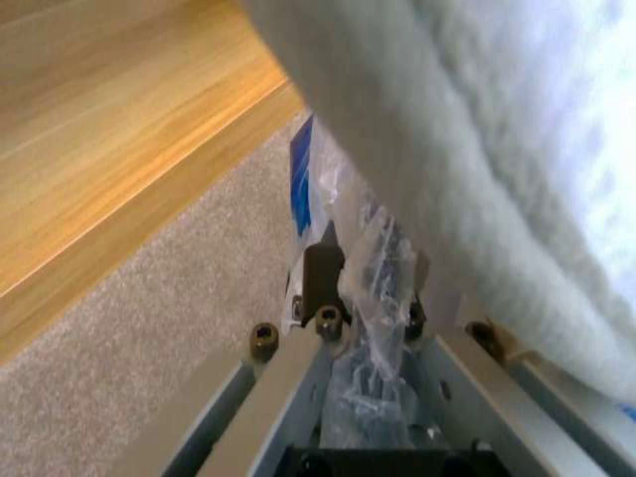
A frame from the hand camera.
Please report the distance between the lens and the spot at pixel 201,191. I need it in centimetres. 52.6 centimetres
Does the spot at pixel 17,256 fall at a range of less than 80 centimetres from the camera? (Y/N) Y
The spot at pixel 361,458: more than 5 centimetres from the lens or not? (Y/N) Y
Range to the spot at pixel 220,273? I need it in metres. 0.489 metres
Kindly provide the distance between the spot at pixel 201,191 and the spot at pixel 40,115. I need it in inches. 8.4 inches
